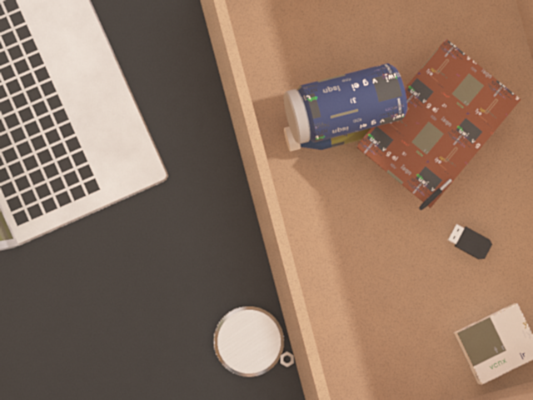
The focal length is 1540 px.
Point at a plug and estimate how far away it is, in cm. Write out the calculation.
Location: (470, 242)
Edges: (451, 231), (488, 251)
Size in pixels = √((488 - 451)² + (251 - 231)²) = 42 px
True size ≈ 5.2 cm
Distance from the camera = focal length · true size / size in pixels = 1540 · 5.2 / 42 = 190.7 cm
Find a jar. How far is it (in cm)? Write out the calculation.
Location: (346, 103)
Edges: (288, 118), (404, 89)
Size in pixels = √((404 - 288)² + (118 - 89)²) = 120 px
True size ≈ 14.2 cm
Distance from the camera = focal length · true size / size in pixels = 1540 · 14.2 / 120 = 182.2 cm
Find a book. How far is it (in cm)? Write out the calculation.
Location: (440, 122)
Edges: (393, 177), (483, 68)
Size in pixels = √((483 - 393)² + (177 - 68)²) = 141 px
True size ≈ 17.2 cm
Distance from the camera = focal length · true size / size in pixels = 1540 · 17.2 / 141 = 187.9 cm
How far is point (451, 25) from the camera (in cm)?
195.0
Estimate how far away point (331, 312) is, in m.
1.916
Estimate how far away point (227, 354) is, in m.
1.873
